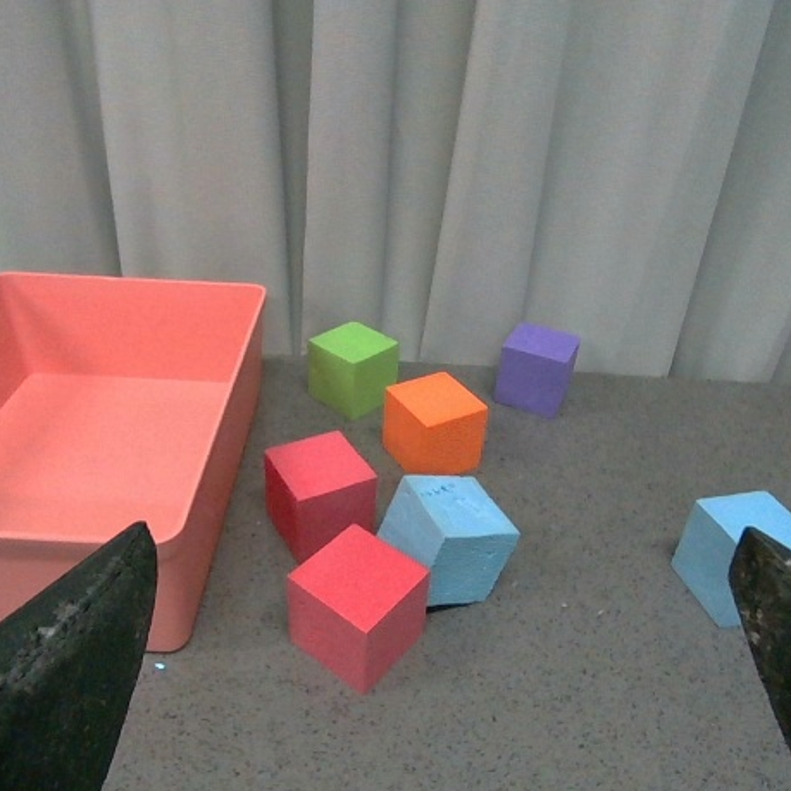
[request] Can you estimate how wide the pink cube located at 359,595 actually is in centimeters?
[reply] 8.1 cm.
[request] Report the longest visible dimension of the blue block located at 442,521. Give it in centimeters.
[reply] 9.2 cm.
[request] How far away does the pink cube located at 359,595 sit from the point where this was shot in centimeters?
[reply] 38.0 cm.
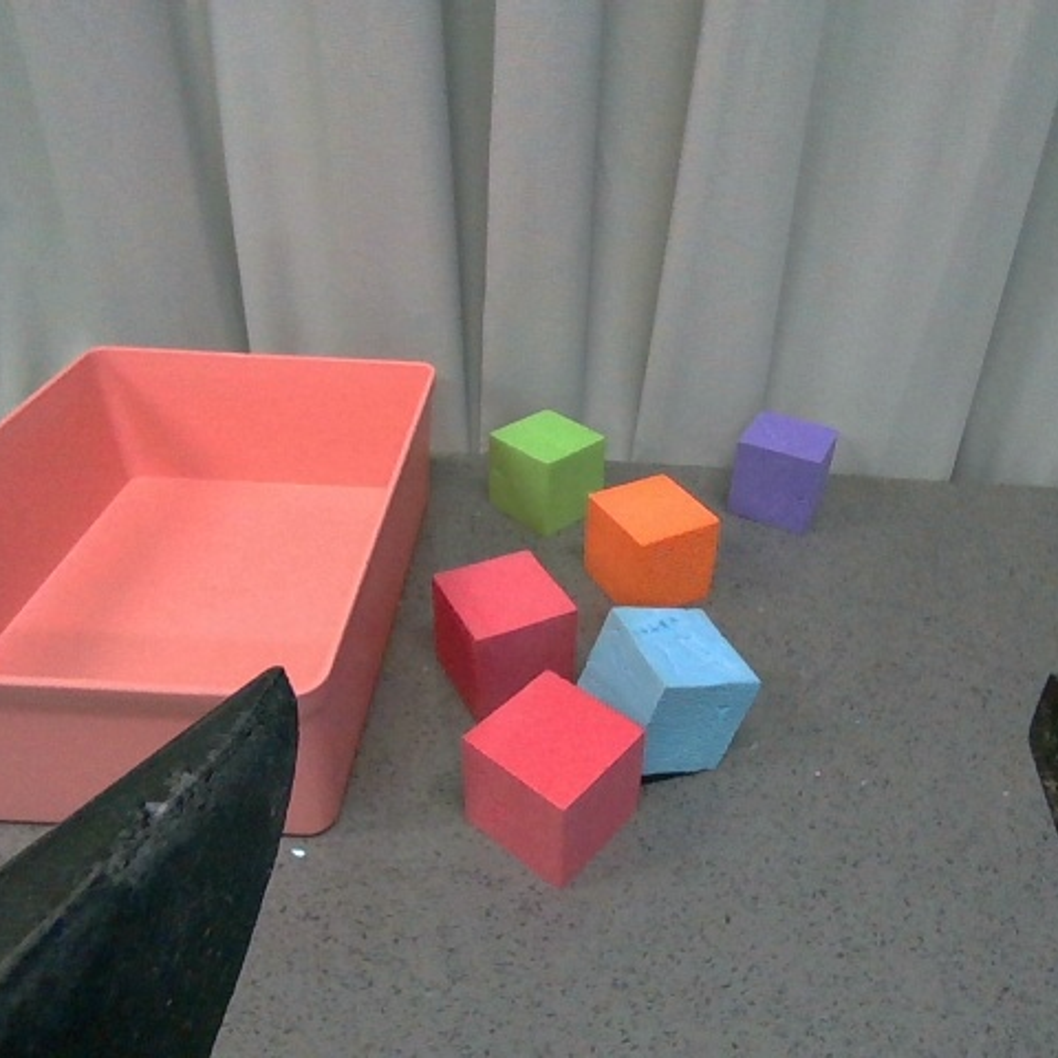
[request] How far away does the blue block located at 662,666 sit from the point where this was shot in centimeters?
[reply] 41.6 cm.
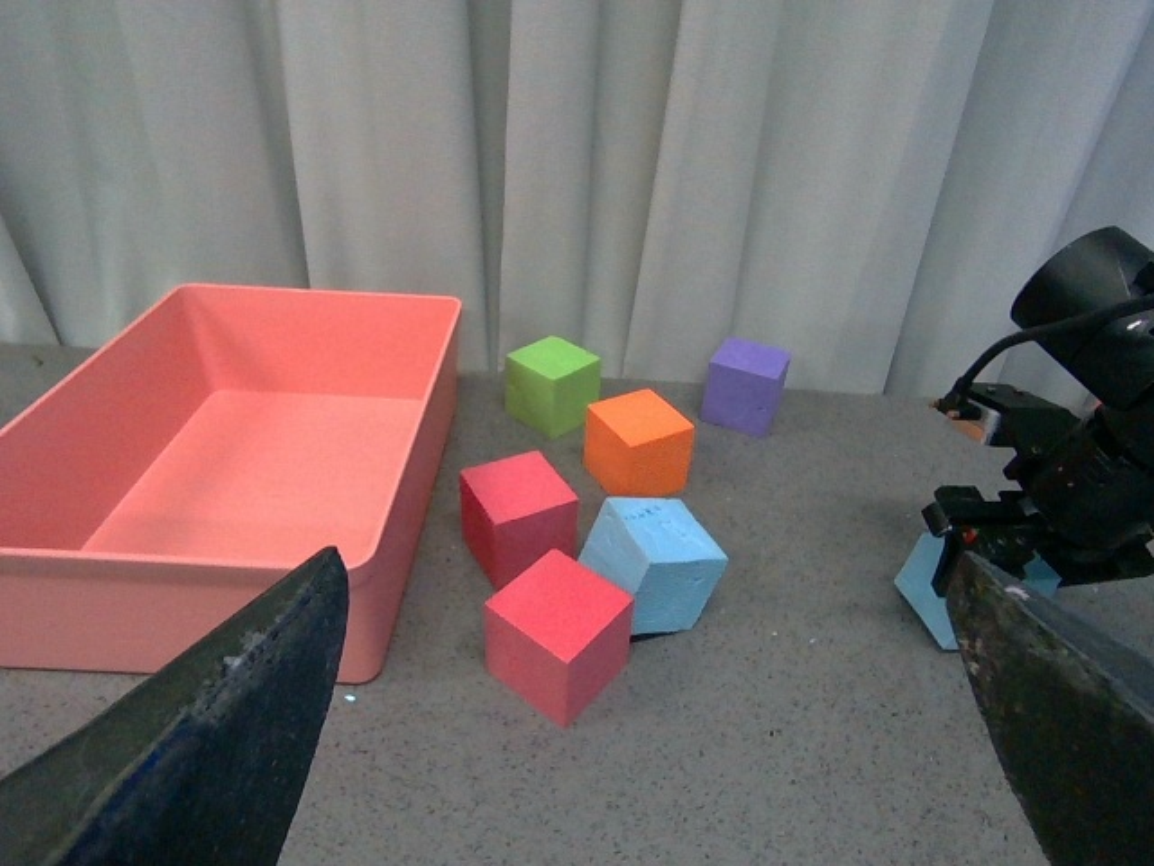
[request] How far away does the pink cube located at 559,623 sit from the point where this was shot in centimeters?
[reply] 37.8 cm.
